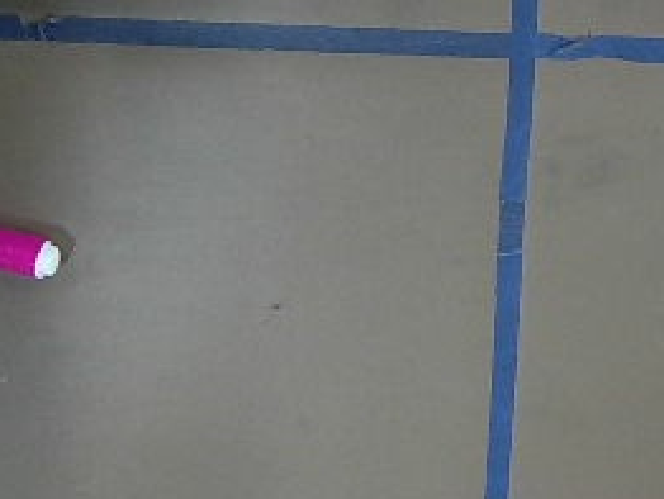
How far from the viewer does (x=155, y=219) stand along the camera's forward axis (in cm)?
47.1

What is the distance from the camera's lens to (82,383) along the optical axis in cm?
49.5

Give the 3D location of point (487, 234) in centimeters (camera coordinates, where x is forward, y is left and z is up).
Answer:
(46.3, -6.1, 0.6)

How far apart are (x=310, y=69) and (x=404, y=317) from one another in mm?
107

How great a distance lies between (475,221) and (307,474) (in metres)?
0.129

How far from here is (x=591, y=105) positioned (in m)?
0.443

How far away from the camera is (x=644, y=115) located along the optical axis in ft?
1.454

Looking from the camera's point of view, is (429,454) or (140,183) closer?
(140,183)

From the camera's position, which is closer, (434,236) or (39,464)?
(434,236)

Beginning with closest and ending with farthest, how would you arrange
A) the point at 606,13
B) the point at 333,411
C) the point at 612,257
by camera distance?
the point at 606,13 → the point at 612,257 → the point at 333,411

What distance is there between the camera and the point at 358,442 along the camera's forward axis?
0.496 m

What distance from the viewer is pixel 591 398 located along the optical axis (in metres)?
0.483

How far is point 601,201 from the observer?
45.5 centimetres

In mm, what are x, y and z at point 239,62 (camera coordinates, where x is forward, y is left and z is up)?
(448, 35, 71)

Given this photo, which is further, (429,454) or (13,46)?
(429,454)

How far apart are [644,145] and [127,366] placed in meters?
0.224

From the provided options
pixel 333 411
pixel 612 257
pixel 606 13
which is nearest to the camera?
pixel 606 13

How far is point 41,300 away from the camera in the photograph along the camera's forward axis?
1.589 feet

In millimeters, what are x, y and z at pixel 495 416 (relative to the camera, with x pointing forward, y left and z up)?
(488, -67, -69)

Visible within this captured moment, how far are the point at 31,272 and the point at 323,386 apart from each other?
4.78 inches

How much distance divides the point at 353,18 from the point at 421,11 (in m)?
0.026

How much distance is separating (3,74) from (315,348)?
0.159 metres

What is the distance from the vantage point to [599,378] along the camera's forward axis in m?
0.480
